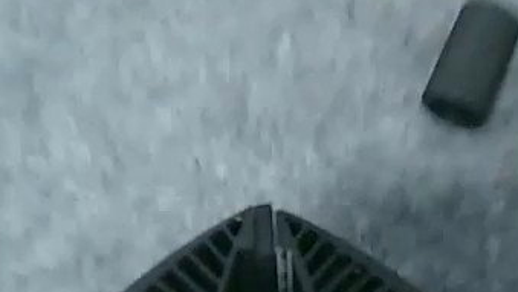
**Question:** Edge to edge, how wide is the loose sleeve at (471, 61)?
[A] 0.8 cm
[B] 1.8 cm
**Answer:** B

**Question:** Estimate the actual length of the loose sleeve at (471, 61).
[A] 3.5 cm
[B] 5.0 cm
**Answer:** A

**Question:** Find the depth of the loose sleeve at (471, 61).
[A] 18.2 cm
[B] 9.7 cm
**Answer:** A

